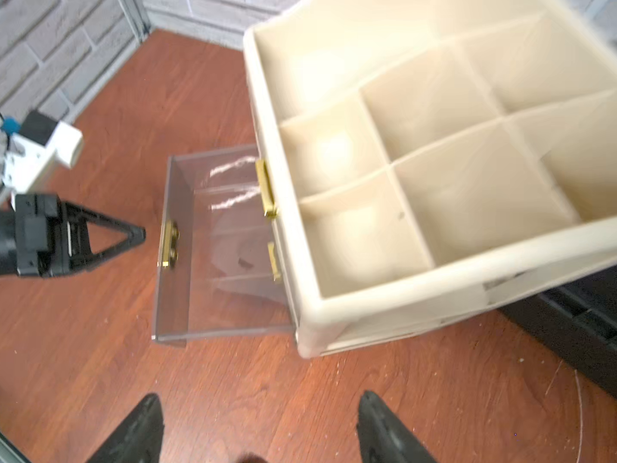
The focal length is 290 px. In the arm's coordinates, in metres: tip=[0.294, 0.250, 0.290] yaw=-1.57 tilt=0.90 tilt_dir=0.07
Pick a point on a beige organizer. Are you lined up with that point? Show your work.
Beige organizer: pixel (475, 155)
Going straight down, the gripper lands at: (286, 398)
Gap right in the image ≈ 0.104 m
Gap up in the image ≈ 0.108 m
Image right, in the arm's axes = (cos(yaw), sin(yaw)) = (cos(-1.57), sin(-1.57)) = (0.001, -1.000)
Image up, in the arm's axes = (-sin(yaw), cos(yaw)) = (1.000, 0.001)
Move = gap right × image right + gap up × image up = 0.104 × (0.001, -1.000) + 0.108 × (1.000, 0.001) = (0.108, -0.104) m
Goal = tip + move = (0.294, 0.250) + (0.108, -0.104) = (0.402, 0.146) m
Length of the move = √(0.108² + (-0.104)²) = 0.150 m
Lined up (within 0.02 m)? 0.150 ≥ 0.02, so no
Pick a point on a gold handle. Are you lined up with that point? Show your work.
Gold handle: pixel (271, 211)
Going straight down, the gripper lands at: (286, 398)
Gap right in the image ≈ -0.001 m
Gap up in the image ≈ 0.090 m
Image right, in the arm's axes = (cos(yaw), sin(yaw)) = (cos(-1.57), sin(-1.57)) = (0.001, -1.000)
Image up, in the arm's axes = (-sin(yaw), cos(yaw)) = (1.000, 0.001)
Move = gap right × image right + gap up × image up = -0.001 × (0.001, -1.000) + 0.090 × (1.000, 0.001) = (0.090, 0.001) m
Goal = tip + move = (0.294, 0.250) + (0.090, 0.001) = (0.384, 0.251) m
Length of the move = √(0.090² + 0.001²) = 0.090 m
Lined up (within 0.02 m)? 0.090 ≥ 0.02, so no
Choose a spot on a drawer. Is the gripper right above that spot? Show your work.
Drawer: pixel (219, 286)
Going straight down, the gripper lands at: (286, 398)
Gap right in the image ≈ -0.091 m
Gap up in the image ≈ 0.130 m
Image right, in the arm's axes = (cos(yaw), sin(yaw)) = (cos(-1.57), sin(-1.57)) = (0.001, -1.000)
Image up, in the arm's axes = (-sin(yaw), cos(yaw)) = (1.000, 0.001)
Move = gap right × image right + gap up × image up = -0.091 × (0.001, -1.000) + 0.130 × (1.000, 0.001) = (0.130, 0.091) m
Goal = tip + move = (0.294, 0.250) + (0.130, 0.091) = (0.424, 0.341) m
Length of the move = √(0.130² + 0.091²) = 0.159 m
Lined up (within 0.02 m)? 0.159 ≥ 0.02, so no
